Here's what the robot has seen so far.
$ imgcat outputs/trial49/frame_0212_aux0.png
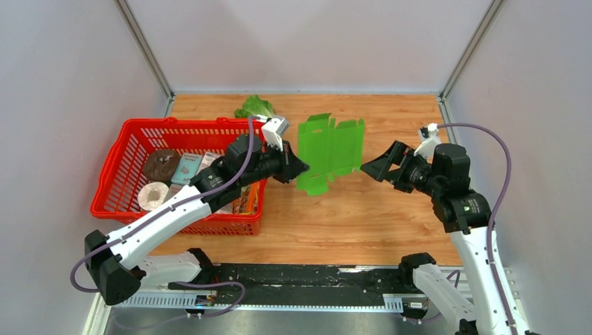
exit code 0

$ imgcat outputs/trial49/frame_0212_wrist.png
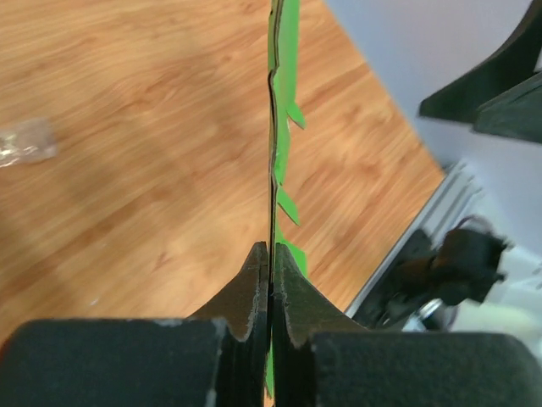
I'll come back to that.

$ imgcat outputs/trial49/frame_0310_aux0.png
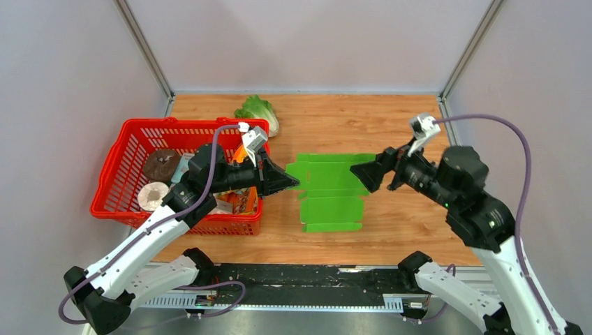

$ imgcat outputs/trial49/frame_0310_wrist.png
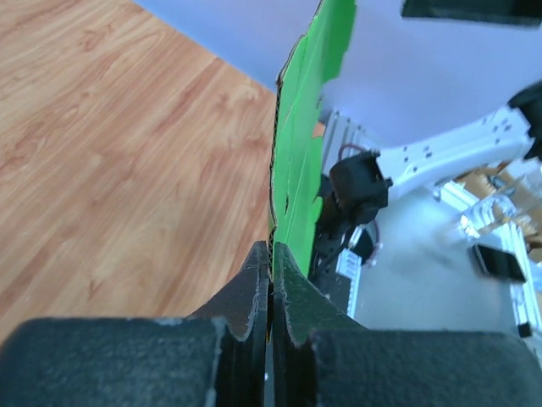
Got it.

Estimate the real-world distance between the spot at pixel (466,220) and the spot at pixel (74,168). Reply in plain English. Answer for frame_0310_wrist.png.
Straight-line distance, the spot at pixel (466,220) to the spot at pixel (74,168): 771 mm.
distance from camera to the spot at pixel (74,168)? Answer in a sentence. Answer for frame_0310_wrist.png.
Measured from the camera, the spot at pixel (74,168) is 467 mm away.
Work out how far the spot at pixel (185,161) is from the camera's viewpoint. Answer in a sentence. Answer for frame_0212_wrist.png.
Looking through the camera, the spot at pixel (185,161) is about 436 mm away.
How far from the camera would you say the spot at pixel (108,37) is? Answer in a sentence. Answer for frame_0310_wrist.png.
The z-distance from the camera to the spot at pixel (108,37) is 614 mm.
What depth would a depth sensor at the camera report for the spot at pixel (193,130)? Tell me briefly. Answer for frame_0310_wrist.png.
The depth of the spot at pixel (193,130) is 595 mm.
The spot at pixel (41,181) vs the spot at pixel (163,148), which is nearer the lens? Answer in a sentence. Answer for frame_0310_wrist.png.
Checking the spot at pixel (41,181) against the spot at pixel (163,148), the one with less depth is the spot at pixel (41,181).
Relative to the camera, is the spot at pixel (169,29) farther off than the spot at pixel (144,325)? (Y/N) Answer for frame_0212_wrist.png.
Y
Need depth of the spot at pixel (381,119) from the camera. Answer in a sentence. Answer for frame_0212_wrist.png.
By my estimate, the spot at pixel (381,119) is 640 mm from the camera.
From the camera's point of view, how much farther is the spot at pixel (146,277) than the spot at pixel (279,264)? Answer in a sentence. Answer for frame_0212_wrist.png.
The camera's distance to the spot at pixel (146,277) is greater than its distance to the spot at pixel (279,264) by 261 mm.
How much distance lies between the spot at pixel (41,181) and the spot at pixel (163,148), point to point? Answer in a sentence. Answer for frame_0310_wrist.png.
The real-world distance between the spot at pixel (41,181) and the spot at pixel (163,148) is approximately 167 mm.
